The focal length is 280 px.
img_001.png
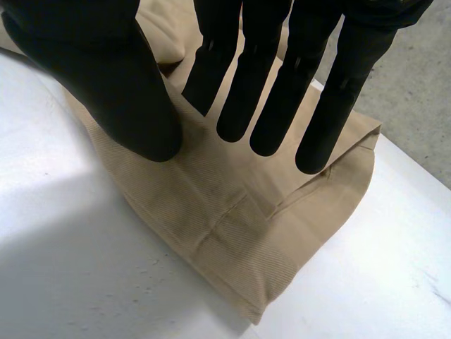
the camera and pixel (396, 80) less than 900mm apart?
yes
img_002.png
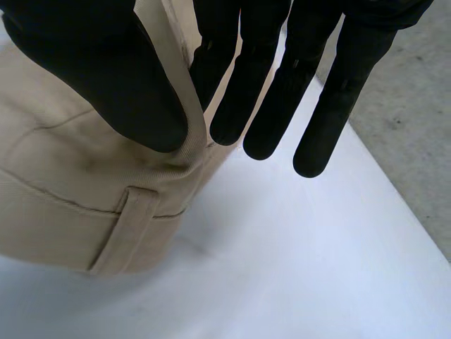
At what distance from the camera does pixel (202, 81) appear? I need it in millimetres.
138
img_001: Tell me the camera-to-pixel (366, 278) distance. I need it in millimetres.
193
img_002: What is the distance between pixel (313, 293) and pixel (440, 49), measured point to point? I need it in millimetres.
481
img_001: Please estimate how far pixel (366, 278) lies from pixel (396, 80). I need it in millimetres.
460
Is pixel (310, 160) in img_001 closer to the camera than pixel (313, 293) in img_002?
yes
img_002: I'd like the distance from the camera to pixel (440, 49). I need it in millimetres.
480
